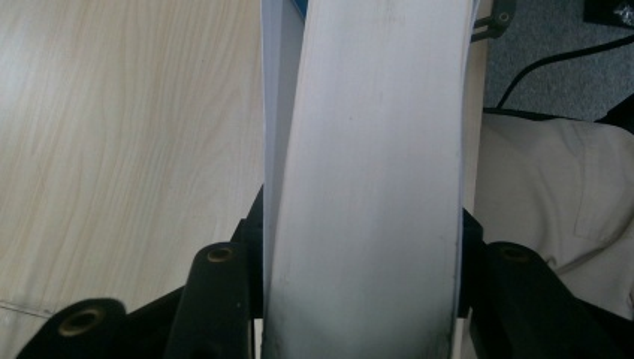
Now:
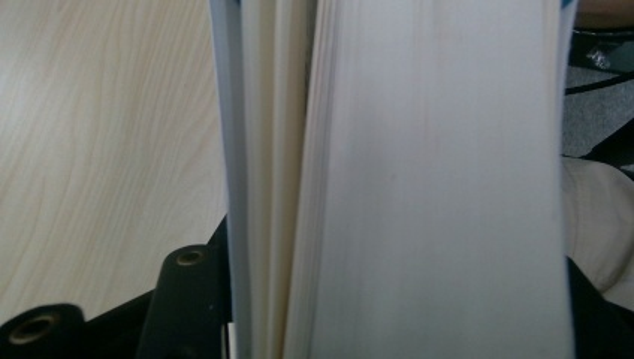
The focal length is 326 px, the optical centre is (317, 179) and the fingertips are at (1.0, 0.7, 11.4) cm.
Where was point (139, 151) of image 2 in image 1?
[164, 125]
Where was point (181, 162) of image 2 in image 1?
[203, 134]
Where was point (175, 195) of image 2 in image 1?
[199, 165]
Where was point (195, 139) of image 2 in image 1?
[214, 112]
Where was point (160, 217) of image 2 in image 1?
[187, 186]
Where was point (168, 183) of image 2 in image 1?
[192, 154]
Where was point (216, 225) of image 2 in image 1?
[238, 197]
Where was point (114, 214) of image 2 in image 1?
[145, 184]
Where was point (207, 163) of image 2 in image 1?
[226, 135]
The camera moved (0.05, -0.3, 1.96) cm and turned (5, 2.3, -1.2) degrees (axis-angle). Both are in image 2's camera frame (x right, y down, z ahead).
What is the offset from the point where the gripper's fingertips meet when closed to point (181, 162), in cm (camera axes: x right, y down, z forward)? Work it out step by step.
In image 1: (203, 134)
Lens distortion: small
With the camera's turn undone = (203, 134) rotated by (-5, -2.3, 1.2) degrees = (190, 160)
Parallax in x = 190 - 181 = 9 px, too small to triangulate
Estimated depth ~ 29.3 cm
Right of the camera = (x - centre x) * depth / focal length = (181 - 317) * 29.3 / 326 = -12.2 cm
Down from the camera = (y - centre y) * depth / focal length = (162 - 179) * 29.3 / 326 = -1.5 cm
From the fingertips = (right, down, depth) - fingertips = (-12.2, -1.5, 29.3) - (1.0, 0.7, 11.4) = (-13.2, -2.2, 17.9) cm
Would closing now pinch that exact spot? no
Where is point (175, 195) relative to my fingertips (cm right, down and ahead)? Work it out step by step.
In image 1: (199, 165)
Lens distortion: small
With the camera's turn undone = (199, 165) rotated by (-5, -2.3, 1.2) degrees = (184, 191)
Parallax in x = 184 - 175 = 9 px, too small to triangulate
Estimated depth ~ 28.5 cm
Right of the camera = (x - centre x) * depth / focal length = (175 - 317) * 28.5 / 326 = -12.4 cm
Down from the camera = (y - centre y) * depth / focal length = (195 - 179) * 28.5 / 326 = 1.4 cm
From the fingertips = (right, down, depth) - fingertips = (-12.4, 1.4, 28.5) - (1.0, 0.7, 11.4) = (-13.4, 0.7, 17.1) cm
Would closing now pinch that exact spot? no
